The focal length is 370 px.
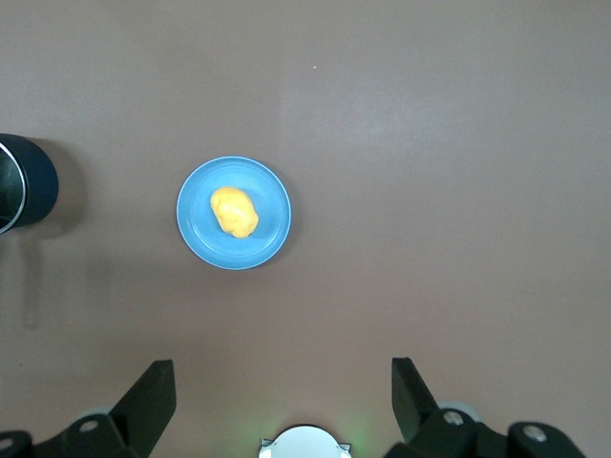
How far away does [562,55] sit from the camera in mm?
617

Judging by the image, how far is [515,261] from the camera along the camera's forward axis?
2.235 ft

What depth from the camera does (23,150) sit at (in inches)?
22.79

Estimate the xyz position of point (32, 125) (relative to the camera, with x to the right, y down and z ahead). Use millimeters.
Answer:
(-478, -183, 636)

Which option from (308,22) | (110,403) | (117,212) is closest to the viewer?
(308,22)

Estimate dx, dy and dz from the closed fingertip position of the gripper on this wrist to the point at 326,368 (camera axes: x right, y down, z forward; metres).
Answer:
(0.046, 0.210, 0.556)

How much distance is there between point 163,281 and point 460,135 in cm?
59.7

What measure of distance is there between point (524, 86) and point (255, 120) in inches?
18.28

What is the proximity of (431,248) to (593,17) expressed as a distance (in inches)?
18.17

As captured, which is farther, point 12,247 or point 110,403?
point 110,403

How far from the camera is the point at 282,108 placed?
63.1 centimetres

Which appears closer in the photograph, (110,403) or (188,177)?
(188,177)

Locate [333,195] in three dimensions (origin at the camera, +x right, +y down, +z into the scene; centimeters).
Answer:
(4.6, -6.3, 65.9)

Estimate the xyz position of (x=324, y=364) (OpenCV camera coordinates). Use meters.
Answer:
(0.032, 0.262, 0.718)

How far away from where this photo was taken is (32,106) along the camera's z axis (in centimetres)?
63.0

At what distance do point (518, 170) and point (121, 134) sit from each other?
701 mm

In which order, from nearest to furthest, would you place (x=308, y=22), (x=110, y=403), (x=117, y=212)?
(x=308, y=22) < (x=117, y=212) < (x=110, y=403)

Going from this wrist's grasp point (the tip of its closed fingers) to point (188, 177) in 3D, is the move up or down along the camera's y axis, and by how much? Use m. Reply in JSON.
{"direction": "up", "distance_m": 0.150}

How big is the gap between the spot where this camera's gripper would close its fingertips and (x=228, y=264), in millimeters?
513

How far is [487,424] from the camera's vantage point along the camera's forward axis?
742 millimetres

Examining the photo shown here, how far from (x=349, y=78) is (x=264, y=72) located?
144 millimetres

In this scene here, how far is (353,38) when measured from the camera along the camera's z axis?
612mm

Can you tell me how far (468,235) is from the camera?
0.672 m

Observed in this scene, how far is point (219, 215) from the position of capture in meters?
0.613

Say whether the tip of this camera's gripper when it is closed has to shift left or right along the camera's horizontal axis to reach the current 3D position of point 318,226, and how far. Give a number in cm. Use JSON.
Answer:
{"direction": "right", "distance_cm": 3.0}

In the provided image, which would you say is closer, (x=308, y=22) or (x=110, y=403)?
(x=308, y=22)

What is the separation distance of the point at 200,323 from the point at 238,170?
0.301m
